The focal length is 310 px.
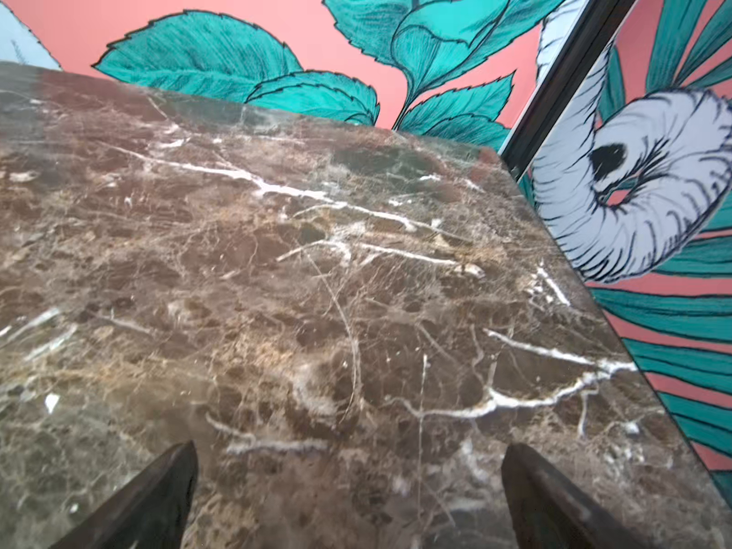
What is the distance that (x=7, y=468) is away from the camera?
0.373 ft

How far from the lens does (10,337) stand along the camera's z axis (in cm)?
14.3

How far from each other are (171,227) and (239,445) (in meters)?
0.15

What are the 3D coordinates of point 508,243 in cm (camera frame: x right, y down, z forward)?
(13.3, -2.7, 30.0)

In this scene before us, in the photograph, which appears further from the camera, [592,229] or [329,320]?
[592,229]

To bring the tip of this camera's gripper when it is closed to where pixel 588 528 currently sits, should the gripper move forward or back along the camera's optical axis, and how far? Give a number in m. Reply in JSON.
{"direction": "back", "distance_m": 0.034}

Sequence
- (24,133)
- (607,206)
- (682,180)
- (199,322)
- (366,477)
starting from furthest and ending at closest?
1. (607,206)
2. (682,180)
3. (24,133)
4. (199,322)
5. (366,477)

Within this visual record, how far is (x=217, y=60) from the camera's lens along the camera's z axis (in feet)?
1.13

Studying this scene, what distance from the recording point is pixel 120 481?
121 millimetres

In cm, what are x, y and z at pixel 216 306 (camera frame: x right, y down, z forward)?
(-9.1, 1.8, 18.2)

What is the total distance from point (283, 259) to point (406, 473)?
14.5 centimetres

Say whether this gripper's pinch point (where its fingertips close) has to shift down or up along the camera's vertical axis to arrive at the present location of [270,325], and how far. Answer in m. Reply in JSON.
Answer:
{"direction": "up", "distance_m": 0.023}

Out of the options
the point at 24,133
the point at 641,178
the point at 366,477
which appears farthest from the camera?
the point at 641,178

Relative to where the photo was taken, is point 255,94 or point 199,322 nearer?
point 199,322

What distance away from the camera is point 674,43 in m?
0.30

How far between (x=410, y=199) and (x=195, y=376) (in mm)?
234

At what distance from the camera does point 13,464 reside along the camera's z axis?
115 millimetres

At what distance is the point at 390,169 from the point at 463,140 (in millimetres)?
183

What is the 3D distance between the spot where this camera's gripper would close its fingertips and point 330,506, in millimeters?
62

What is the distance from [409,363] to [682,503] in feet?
0.53

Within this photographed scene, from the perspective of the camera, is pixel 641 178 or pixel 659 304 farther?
pixel 641 178

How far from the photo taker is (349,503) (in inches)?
5.42

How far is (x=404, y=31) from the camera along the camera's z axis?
0.35m

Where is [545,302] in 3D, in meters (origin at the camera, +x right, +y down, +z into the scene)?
(0.144, 0.021, 0.258)

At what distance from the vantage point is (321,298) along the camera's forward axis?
0.20 m

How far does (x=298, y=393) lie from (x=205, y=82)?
0.37m

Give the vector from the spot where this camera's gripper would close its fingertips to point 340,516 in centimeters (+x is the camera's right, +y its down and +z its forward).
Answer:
(-0.5, 4.8, 4.1)
